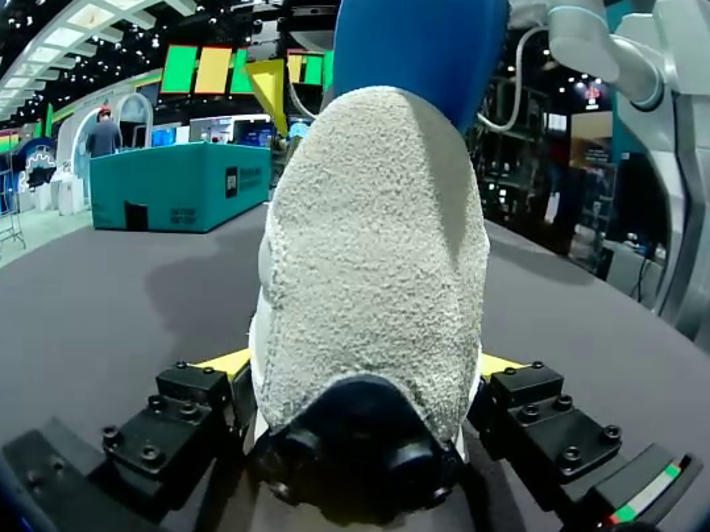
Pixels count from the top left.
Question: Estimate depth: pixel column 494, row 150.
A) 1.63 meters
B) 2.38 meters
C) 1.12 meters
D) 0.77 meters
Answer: B)

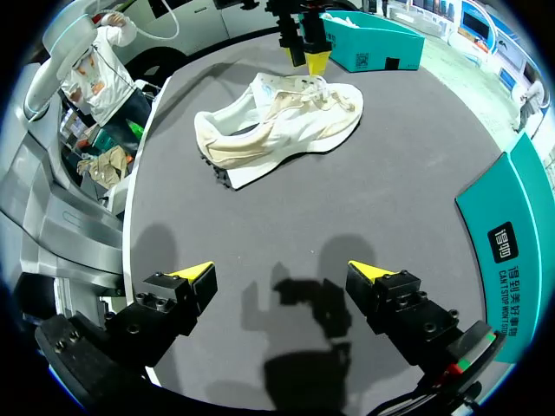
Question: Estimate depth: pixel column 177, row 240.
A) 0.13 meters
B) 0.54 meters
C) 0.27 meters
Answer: C)

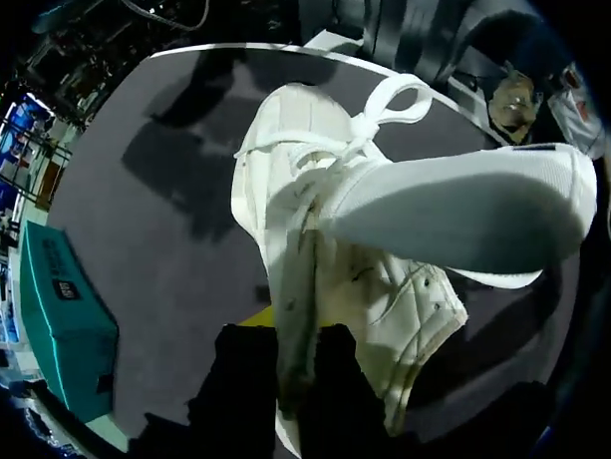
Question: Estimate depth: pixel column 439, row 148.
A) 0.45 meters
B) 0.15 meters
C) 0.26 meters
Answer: C)

